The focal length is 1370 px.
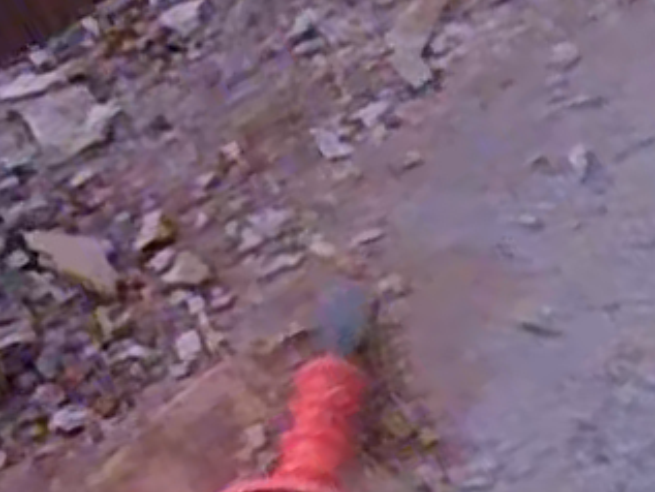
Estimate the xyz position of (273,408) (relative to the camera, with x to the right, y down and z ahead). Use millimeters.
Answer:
(-27, 82, 700)

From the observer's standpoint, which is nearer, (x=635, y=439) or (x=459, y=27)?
(x=635, y=439)

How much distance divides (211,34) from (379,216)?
0.539 feet

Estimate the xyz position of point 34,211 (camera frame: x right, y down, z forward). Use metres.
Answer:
(-0.159, -0.018, 0.779)

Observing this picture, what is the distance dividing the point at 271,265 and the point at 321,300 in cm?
4.2

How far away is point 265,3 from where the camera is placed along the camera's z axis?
84.5 cm

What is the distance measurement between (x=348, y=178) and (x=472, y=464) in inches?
7.32

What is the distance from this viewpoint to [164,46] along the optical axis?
838 mm

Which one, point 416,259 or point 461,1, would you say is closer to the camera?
point 416,259

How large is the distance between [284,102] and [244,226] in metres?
0.086

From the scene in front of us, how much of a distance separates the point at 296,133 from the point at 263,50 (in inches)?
2.38

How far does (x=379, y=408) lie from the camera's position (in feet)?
2.277

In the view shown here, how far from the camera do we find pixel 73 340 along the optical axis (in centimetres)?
75.3

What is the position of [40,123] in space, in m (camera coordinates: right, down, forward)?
(-0.165, -0.071, 0.829)

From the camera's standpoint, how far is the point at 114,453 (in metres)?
0.711

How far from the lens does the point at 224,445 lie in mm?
696

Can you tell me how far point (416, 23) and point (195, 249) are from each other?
193mm

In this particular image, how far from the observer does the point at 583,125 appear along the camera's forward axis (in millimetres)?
776

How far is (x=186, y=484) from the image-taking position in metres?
0.692

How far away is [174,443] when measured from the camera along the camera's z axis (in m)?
0.707
